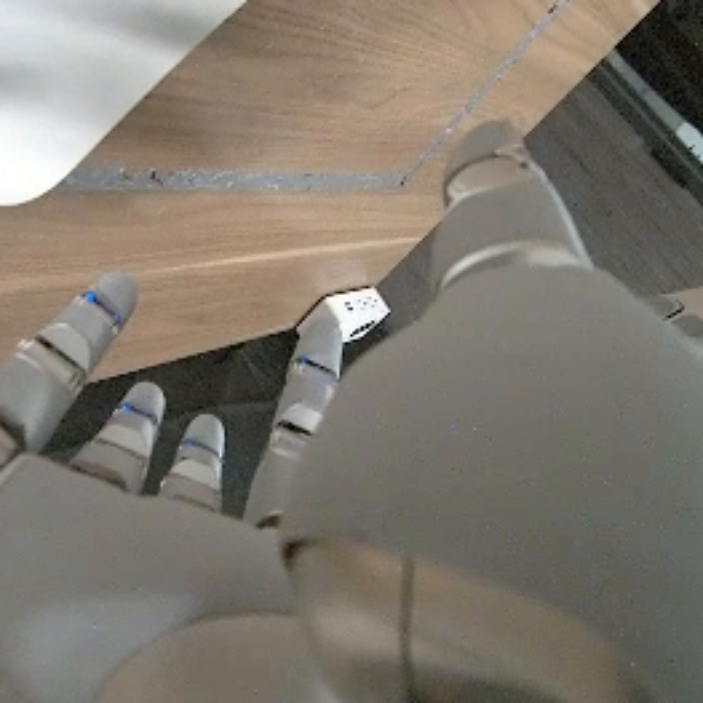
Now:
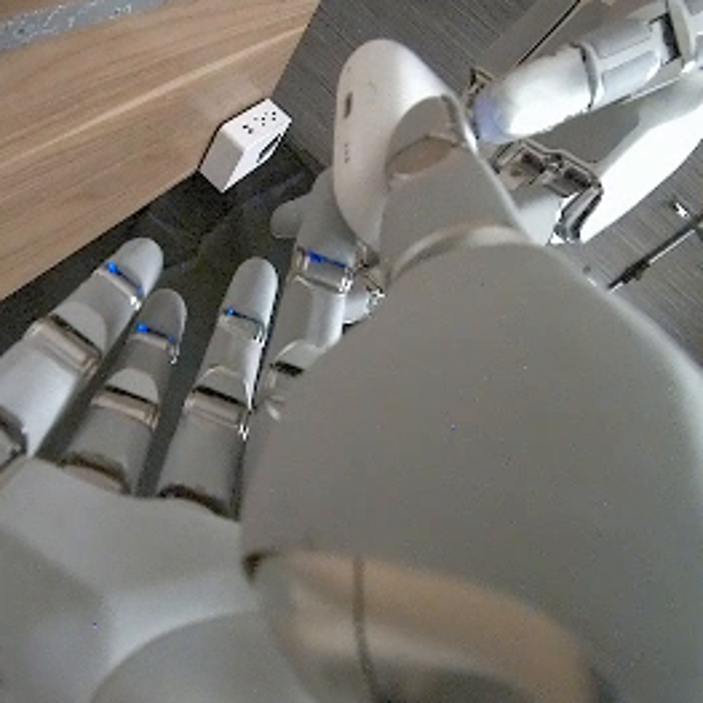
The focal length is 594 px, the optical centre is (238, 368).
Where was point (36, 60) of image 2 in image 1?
[193, 203]
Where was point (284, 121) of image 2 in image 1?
[383, 310]
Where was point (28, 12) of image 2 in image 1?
[200, 169]
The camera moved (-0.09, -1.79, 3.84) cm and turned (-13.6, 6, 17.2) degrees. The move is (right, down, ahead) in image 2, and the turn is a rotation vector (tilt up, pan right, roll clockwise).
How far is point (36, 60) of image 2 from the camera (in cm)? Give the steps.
Match in image 1: (193, 203)
Lens distortion: small, but non-square pixels can throw off triangulation
Depth ≈ 37.8 cm
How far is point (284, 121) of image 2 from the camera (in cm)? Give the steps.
Match in image 1: (383, 310)
Lens distortion: small, but non-square pixels can throw off triangulation
Depth ≈ 84.0 cm
